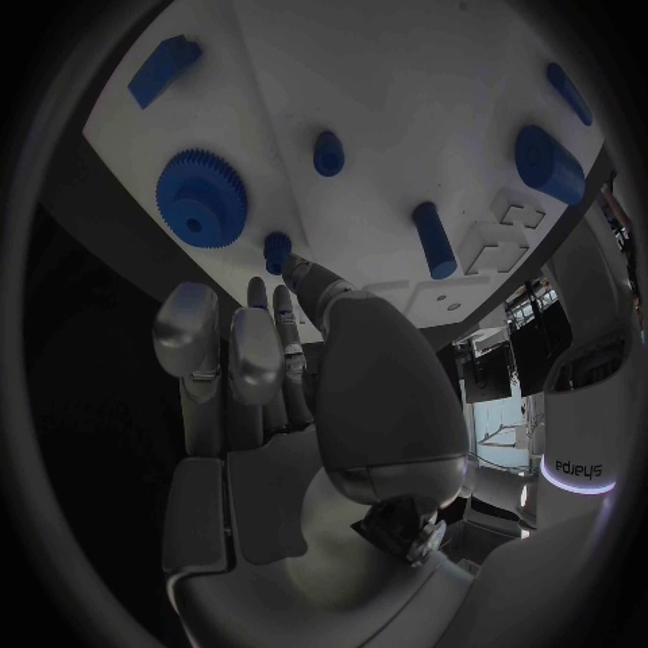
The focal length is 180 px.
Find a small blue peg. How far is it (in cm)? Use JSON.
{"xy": [277, 250], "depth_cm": 12.7}
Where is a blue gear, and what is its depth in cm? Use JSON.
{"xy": [200, 196], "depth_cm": 7.8}
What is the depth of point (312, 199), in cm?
9.5
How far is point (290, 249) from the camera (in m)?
0.140
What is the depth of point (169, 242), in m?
0.124
